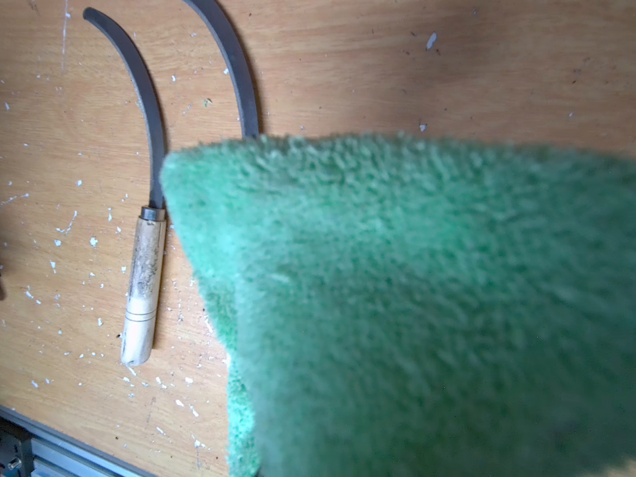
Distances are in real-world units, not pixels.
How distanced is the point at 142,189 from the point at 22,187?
6.31 inches

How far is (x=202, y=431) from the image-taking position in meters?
0.26

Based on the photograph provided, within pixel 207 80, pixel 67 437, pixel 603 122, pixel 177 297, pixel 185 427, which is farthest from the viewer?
pixel 67 437

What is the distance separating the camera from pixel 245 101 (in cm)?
18.5

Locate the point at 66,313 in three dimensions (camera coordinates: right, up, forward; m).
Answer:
(-0.275, -0.076, 0.286)

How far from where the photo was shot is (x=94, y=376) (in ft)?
0.95

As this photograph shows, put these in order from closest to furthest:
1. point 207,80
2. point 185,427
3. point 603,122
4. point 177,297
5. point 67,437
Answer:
point 603,122, point 207,80, point 177,297, point 185,427, point 67,437

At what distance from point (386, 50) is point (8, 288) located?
18.10 inches

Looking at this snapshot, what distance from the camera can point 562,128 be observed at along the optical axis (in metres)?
0.15

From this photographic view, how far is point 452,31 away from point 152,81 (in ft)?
0.72

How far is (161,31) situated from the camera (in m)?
0.20

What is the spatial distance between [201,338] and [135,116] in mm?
189

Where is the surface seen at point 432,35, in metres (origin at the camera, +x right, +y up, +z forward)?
(0.067, 0.110, 0.157)

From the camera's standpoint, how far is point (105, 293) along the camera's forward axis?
0.27 meters

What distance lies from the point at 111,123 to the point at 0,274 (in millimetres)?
244

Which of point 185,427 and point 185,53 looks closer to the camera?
point 185,53

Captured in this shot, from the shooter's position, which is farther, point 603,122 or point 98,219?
point 98,219

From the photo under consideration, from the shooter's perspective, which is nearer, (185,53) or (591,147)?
(591,147)

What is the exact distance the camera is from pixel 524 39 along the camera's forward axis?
146 mm

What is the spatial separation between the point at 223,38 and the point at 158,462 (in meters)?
0.38

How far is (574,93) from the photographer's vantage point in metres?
0.14

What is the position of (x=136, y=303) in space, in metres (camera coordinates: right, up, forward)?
(-0.156, -0.052, 0.226)

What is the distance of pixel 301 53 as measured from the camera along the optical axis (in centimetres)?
17.7
